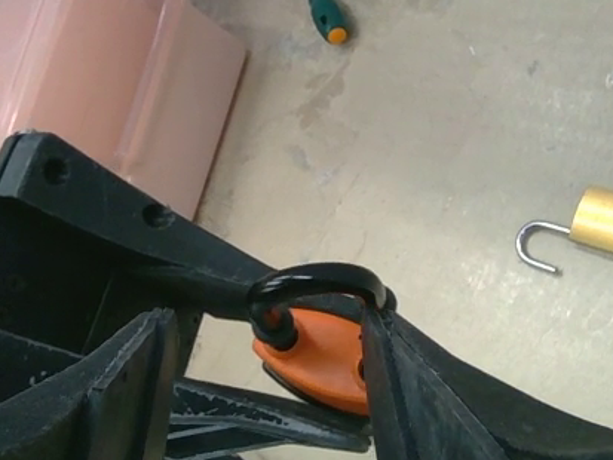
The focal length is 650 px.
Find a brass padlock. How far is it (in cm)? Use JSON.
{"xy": [601, 229], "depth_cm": 38.4}
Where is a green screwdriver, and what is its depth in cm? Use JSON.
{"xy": [325, 11], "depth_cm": 57.8}
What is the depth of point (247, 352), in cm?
57.3
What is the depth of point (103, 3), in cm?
54.5
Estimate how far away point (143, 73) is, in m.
0.580
